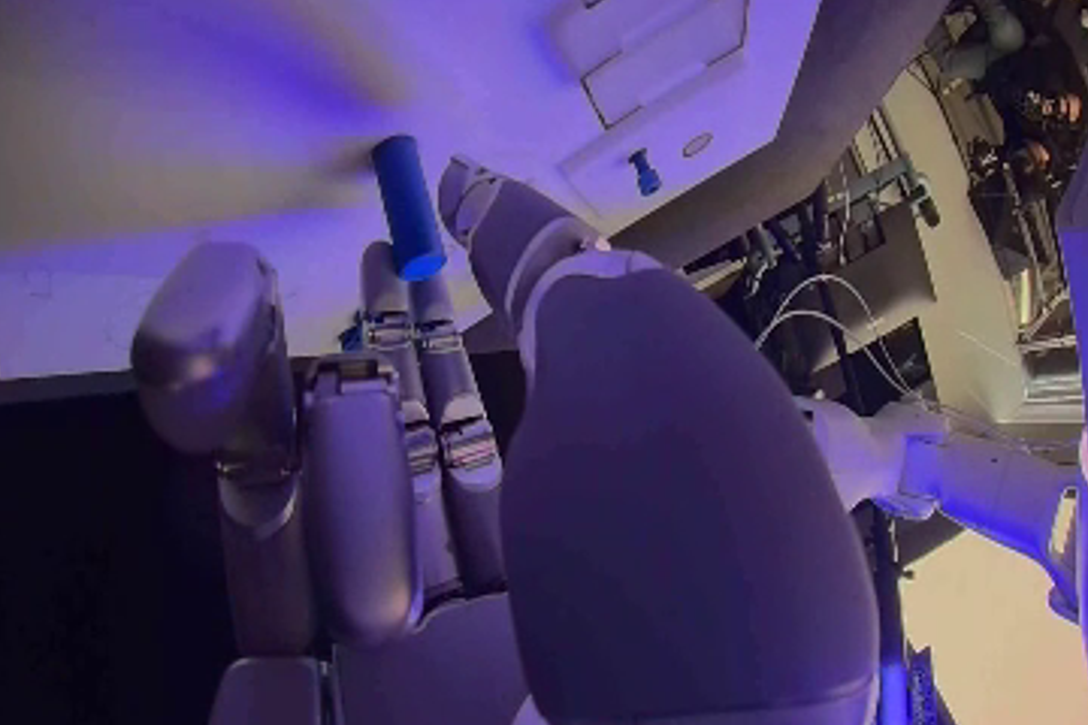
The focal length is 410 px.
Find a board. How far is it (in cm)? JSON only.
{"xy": [219, 25], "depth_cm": 7.0}
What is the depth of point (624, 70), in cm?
13.3
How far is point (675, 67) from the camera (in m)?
0.14
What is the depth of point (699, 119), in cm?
21.9
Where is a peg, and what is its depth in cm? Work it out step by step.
Location: (403, 200)
Endpoints: (389, 137), (425, 280)
Size in pixels = √((425 - 389)² + (280 - 137)²) = 147 px
True size ≈ 4.4 cm
Distance = focal length · true size / size in pixels = 410 · 4.4 / 147 = 12.3 cm
